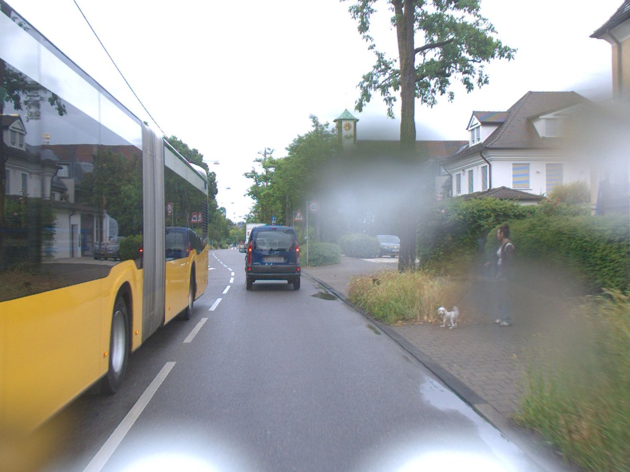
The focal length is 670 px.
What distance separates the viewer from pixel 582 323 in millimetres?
5033

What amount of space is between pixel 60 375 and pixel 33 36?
6.99ft

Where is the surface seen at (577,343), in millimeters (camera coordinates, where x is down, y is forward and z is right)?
(786, 5201, 2021)

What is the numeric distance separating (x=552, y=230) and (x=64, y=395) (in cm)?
1156

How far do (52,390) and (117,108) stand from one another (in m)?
2.86

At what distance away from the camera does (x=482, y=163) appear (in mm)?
40780

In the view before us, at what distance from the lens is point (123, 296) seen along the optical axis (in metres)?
6.45

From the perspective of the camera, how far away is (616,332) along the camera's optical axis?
15.8 feet

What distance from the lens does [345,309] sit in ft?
47.2

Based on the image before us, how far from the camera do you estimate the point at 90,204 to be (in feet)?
20.5

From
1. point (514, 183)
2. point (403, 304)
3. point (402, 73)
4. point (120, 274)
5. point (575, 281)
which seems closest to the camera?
point (120, 274)

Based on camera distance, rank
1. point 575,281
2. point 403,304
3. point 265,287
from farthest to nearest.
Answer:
point 265,287
point 575,281
point 403,304

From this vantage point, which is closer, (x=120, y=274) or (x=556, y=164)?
(x=120, y=274)

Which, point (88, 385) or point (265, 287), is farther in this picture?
point (265, 287)

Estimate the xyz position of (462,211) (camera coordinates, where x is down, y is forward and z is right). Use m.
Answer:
(-0.87, 24.90, 5.47)

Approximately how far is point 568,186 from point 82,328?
3488cm

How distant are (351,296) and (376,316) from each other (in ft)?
12.6

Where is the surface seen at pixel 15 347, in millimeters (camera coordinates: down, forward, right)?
(601, 3772, -1698)

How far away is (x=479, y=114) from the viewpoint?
4280 cm

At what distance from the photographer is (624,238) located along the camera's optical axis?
11.6 m

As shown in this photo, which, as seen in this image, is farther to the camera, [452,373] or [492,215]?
[492,215]

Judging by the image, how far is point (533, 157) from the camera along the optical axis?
1545 inches

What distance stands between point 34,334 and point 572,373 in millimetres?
3729
